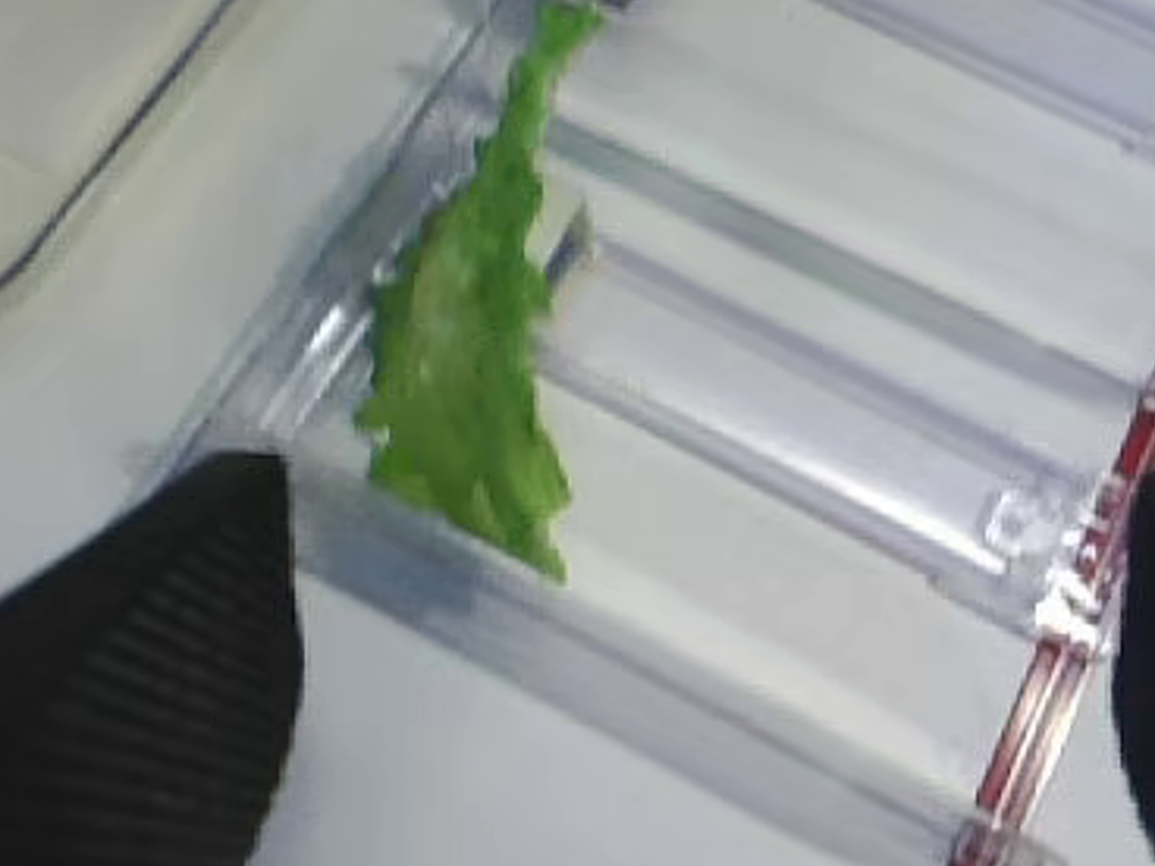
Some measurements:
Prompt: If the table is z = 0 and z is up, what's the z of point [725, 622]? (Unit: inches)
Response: ~0.0 inches

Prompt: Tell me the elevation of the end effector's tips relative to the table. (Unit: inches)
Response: ~7.8 inches

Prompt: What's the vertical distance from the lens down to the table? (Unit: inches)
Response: ~12.6 inches

